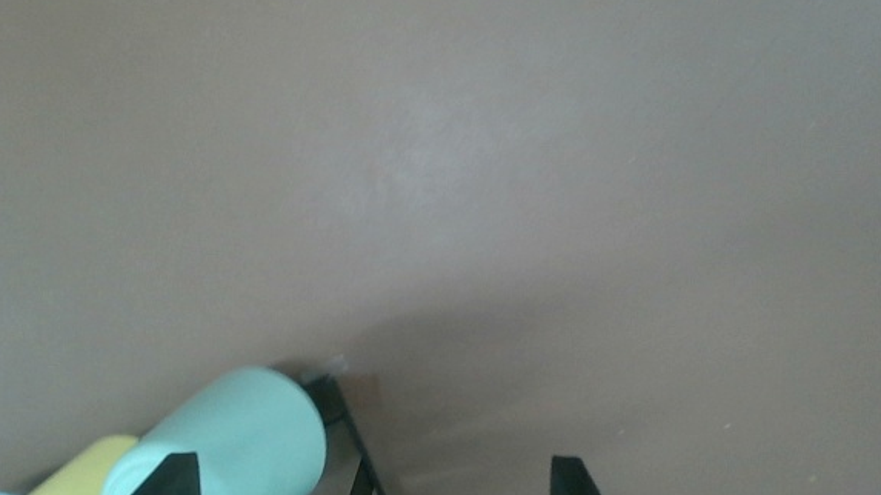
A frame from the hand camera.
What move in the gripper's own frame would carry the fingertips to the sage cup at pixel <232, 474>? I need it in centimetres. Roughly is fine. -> 6 cm to the left, 4 cm down and 7 cm forward, relative to the hand.
